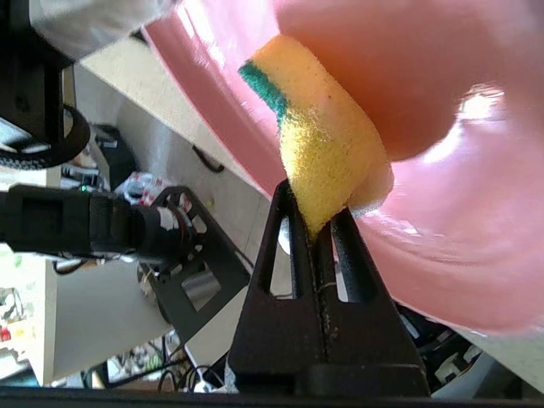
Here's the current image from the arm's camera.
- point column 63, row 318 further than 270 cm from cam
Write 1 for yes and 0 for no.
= 0
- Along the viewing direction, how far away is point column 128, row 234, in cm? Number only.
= 47.4
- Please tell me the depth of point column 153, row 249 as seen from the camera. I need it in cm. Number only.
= 51.4
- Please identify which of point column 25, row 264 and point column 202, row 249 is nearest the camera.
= point column 202, row 249
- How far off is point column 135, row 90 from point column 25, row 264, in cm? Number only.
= 105.8
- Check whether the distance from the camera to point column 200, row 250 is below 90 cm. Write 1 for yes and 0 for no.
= 1
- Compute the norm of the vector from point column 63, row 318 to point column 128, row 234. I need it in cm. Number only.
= 139.3
